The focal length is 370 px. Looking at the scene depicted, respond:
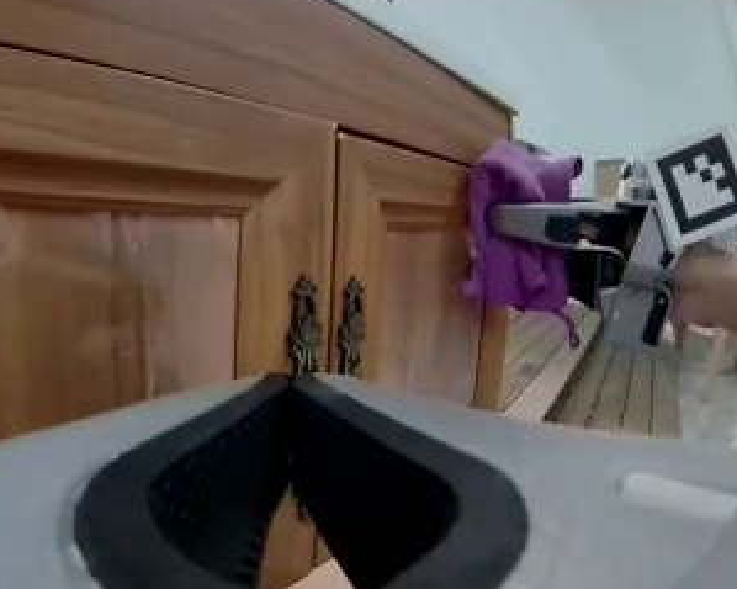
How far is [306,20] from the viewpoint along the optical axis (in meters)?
0.152

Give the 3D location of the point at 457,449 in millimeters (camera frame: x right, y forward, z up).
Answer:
(19, 80, -33)

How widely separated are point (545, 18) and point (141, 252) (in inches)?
108.91

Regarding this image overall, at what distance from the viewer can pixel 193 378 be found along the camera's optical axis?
152 millimetres

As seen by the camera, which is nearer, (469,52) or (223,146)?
(223,146)

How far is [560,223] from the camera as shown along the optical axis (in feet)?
0.877

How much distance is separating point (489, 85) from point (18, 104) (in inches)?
14.26

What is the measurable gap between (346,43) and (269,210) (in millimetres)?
108

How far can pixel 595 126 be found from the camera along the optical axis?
194.4 cm

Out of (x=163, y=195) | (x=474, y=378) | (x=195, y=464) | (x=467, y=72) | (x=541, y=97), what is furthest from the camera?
(x=541, y=97)

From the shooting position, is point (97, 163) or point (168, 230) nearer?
point (97, 163)

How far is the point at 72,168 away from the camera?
0.094 metres

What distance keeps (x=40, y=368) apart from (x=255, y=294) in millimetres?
92

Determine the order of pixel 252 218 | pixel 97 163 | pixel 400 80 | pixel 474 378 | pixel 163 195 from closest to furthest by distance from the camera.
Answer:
pixel 97 163, pixel 163 195, pixel 252 218, pixel 400 80, pixel 474 378

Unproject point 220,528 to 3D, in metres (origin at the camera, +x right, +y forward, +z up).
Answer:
(-0.032, 0.082, -0.058)

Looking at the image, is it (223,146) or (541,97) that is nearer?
(223,146)

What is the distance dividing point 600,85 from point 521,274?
2.308m

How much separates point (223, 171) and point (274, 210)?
32mm

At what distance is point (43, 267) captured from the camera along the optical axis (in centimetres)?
9.7

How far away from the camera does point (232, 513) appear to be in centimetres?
8.7

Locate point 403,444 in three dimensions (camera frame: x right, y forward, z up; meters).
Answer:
(0.008, 0.081, -0.032)

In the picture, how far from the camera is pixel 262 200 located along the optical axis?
0.513 feet

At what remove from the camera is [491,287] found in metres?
0.324
